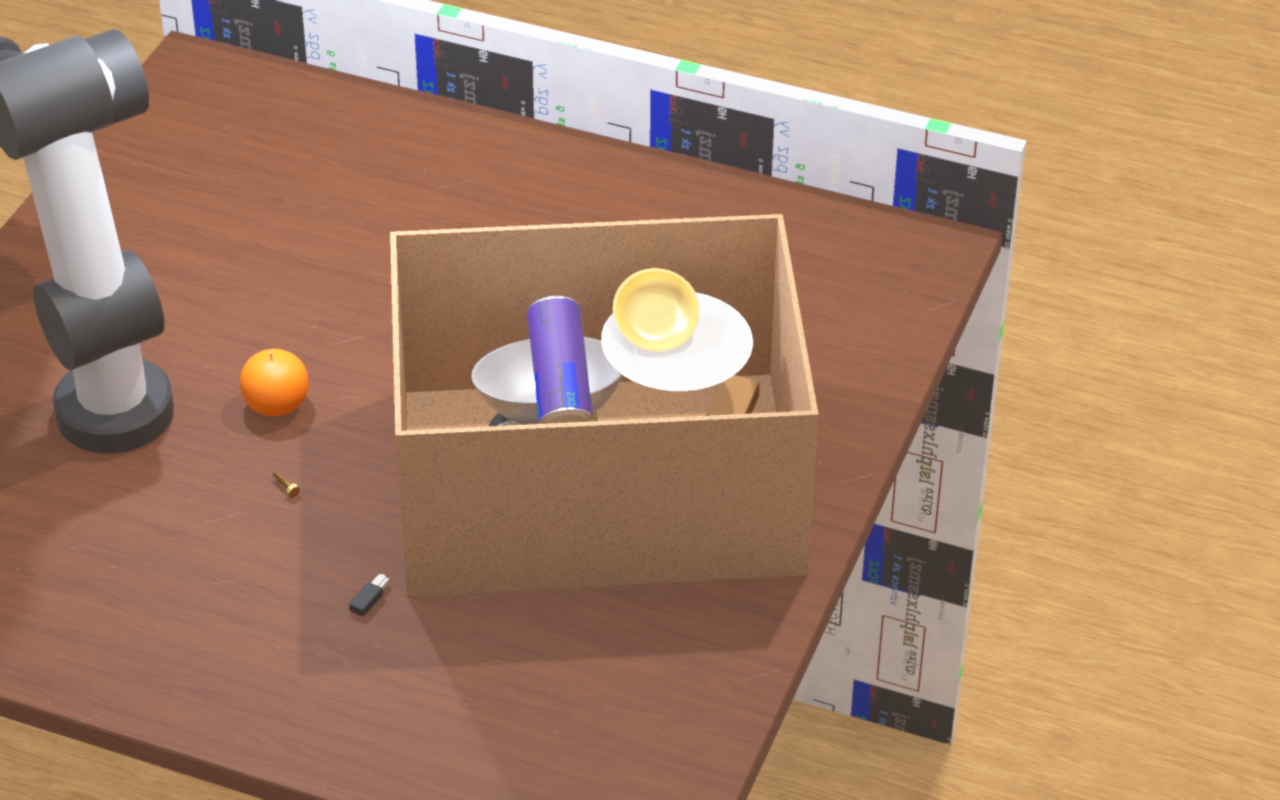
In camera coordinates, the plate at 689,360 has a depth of 296 centimetres.
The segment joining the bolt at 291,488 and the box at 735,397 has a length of 46 centimetres.
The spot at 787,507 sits 287 centimetres from the camera.
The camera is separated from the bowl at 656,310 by 299 centimetres.
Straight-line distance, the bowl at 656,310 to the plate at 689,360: 7 centimetres.
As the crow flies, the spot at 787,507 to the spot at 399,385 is 40 centimetres.
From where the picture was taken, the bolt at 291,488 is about 300 centimetres away.
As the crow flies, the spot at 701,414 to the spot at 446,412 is 27 centimetres.
